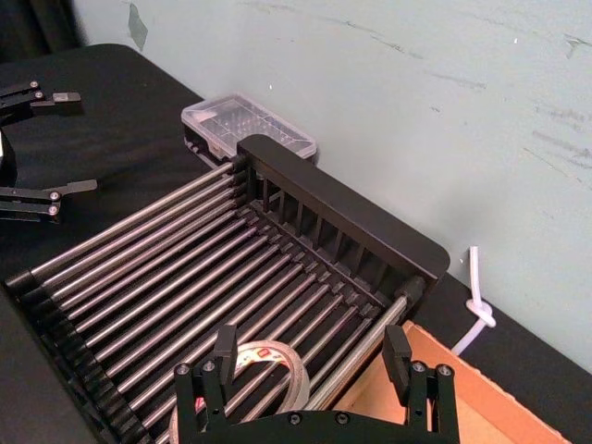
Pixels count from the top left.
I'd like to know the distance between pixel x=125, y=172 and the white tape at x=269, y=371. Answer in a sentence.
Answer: My estimate is 302 millimeters.
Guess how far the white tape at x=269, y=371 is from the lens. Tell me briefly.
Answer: 277 millimeters from the camera.
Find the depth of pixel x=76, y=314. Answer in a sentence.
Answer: The depth is 291 millimeters.
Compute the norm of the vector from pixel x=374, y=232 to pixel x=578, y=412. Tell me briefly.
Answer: ~215 millimeters
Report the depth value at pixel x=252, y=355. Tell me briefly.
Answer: Looks like 275 millimeters.
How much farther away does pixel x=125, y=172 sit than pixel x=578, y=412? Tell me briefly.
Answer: by 153 millimeters
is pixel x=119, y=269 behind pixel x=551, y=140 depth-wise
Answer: Yes.
